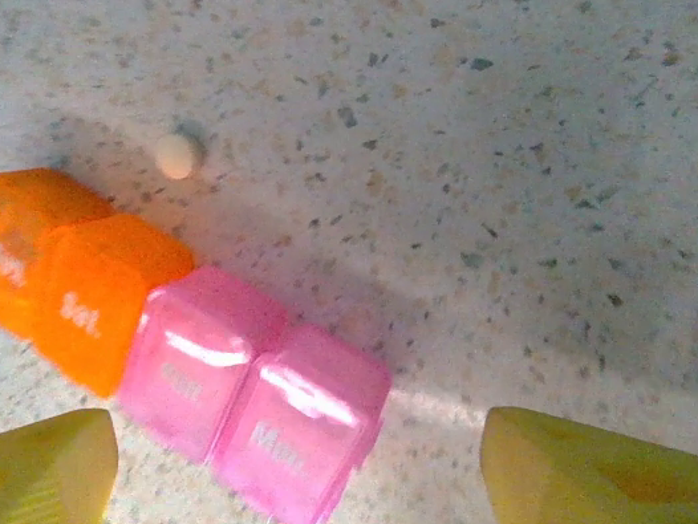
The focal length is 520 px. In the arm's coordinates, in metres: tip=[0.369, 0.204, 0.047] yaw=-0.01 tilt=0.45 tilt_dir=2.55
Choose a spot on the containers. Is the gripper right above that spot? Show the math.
Containers: pixel (182, 362)
Going straight down, the gripper lands at: (325, 394)
Gap right in the image ≈ -0.033 m
Gap up in the image ≈ 0.002 m
Image right, in the arm's axes = (cos(yaw), sin(yaw)) = (cos(-0.01), sin(-0.01)) = (1.000, -0.010)
Image up, in the arm's axes = (-sin(yaw), cos(yaw)) = (0.010, 1.000)
Move = gap right · image right + gap up · image up = -0.033 · (1.000, -0.010) + 0.002 · (0.010, 1.000) = (-0.033, 0.002) m
Target = tip + move = (0.369, 0.204) + (-0.033, 0.002) = (0.336, 0.206) m
Length of the move = √((-0.033)² + 0.002²) = 0.033 m
Lined up (within 0.02 m)? 0.033 ≥ 0.02, so no
